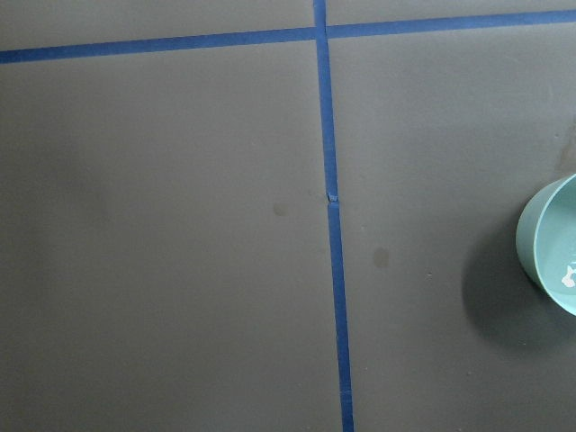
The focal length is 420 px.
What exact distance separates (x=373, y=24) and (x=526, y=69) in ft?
0.429

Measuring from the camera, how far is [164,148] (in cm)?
33.6

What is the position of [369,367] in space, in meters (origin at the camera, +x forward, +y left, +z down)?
(0.354, -0.068, 0.126)

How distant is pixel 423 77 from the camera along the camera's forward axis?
33.7 centimetres

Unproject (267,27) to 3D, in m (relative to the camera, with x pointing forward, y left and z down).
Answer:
(0.330, 0.016, -0.151)

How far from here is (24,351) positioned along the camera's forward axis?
0.345 meters

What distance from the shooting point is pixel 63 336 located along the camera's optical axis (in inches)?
13.57

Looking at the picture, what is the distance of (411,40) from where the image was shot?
0.334m

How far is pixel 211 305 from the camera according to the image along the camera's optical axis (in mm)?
346

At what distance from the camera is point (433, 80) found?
33.7 centimetres

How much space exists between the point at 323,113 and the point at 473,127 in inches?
4.85

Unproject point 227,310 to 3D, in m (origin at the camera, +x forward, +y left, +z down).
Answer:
(0.347, 0.051, 0.077)

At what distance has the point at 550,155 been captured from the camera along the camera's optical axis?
34.4cm

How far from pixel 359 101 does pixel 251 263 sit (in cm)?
15.8

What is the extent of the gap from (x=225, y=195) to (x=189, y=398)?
0.173 metres

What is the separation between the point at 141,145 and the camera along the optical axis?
33.5 cm

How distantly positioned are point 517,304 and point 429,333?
7.8cm

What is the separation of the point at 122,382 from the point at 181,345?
0.193 feet
